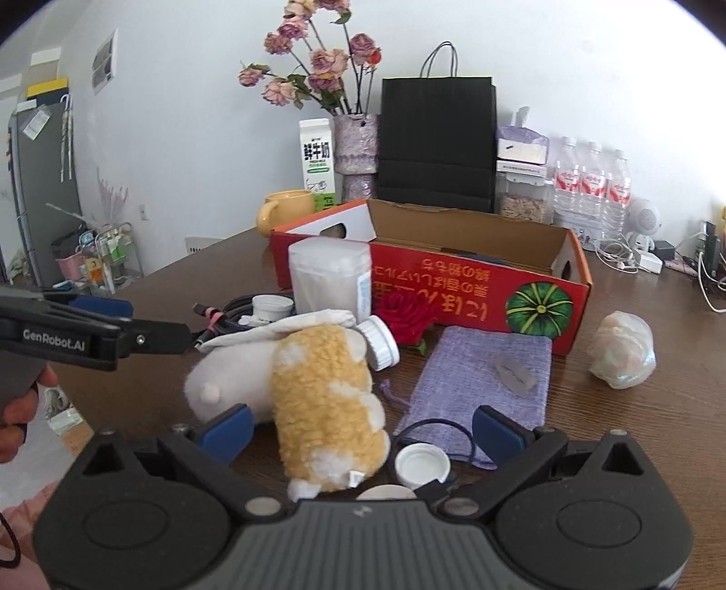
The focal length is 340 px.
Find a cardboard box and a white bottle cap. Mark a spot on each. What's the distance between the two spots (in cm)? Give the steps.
Cardboard box: pixel (550, 263), depth ≈ 42.8 cm
White bottle cap: pixel (384, 353), depth ≈ 24.0 cm
Difference across the image ≈ 27.7 cm
Depth difference = 42.8 − 24.0 = 18.8 cm
Distance = √(difference across the image² + depth difference²) = √(27.7² + 18.8²) = 33.5 cm
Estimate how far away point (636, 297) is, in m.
0.376
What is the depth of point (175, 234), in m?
1.331
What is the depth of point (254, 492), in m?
0.060
